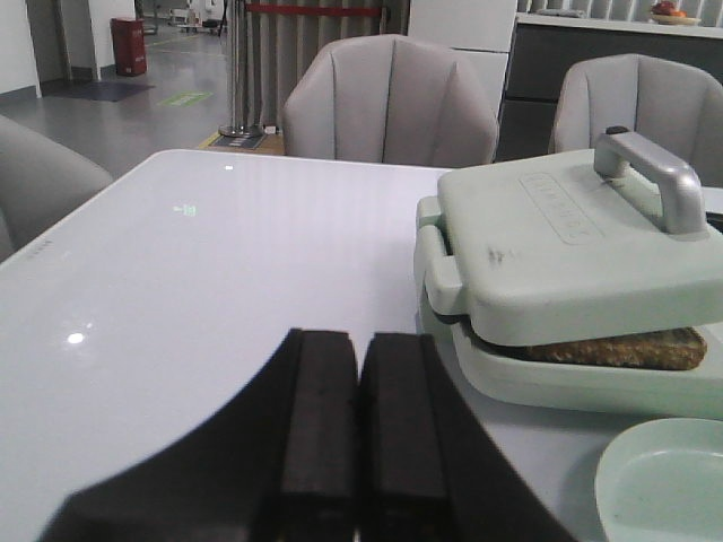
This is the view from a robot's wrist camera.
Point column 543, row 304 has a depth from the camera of 0.33 meters.
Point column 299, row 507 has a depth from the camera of 0.07 meters.
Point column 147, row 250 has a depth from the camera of 0.58 meters.
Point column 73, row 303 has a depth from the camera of 0.48 meters.
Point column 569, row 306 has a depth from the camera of 0.32 meters.
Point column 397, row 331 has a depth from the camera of 0.47 meters.
